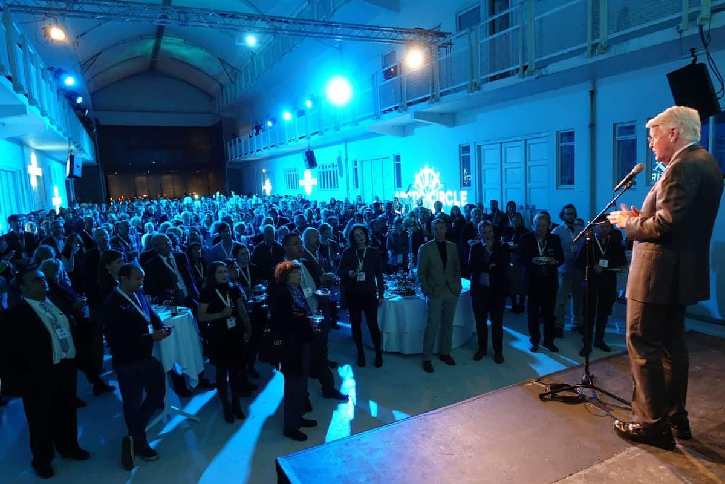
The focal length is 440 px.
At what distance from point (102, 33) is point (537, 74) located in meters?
21.5

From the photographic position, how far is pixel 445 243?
5613 mm

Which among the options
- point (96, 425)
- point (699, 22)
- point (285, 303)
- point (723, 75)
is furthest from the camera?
point (723, 75)

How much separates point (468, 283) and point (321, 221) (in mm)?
5114

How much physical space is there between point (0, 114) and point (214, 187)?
3060 centimetres

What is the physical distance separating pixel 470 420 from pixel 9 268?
20.4 feet

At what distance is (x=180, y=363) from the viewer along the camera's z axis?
484cm

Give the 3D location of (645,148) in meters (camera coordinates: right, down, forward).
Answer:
(5.02, -1.66, 7.89)

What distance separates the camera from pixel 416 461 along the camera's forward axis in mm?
2736

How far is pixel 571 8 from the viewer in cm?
805

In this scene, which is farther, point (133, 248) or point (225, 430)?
point (133, 248)

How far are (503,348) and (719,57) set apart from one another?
17.6 ft

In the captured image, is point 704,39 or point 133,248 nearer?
point 704,39

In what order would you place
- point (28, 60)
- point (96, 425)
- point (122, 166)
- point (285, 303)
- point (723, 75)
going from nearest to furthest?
point (285, 303)
point (96, 425)
point (723, 75)
point (28, 60)
point (122, 166)

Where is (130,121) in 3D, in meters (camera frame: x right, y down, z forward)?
(-17.58, -9.09, 33.69)

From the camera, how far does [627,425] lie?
110 inches

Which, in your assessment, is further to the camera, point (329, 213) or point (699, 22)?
point (329, 213)

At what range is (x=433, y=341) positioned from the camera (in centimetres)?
565

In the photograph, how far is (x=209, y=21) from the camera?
35.2 ft

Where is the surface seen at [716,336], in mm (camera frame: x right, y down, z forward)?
(3730, 996, 4684)

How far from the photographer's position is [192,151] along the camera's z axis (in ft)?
121

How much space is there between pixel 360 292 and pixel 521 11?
6.37m

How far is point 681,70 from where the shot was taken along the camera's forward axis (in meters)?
5.52
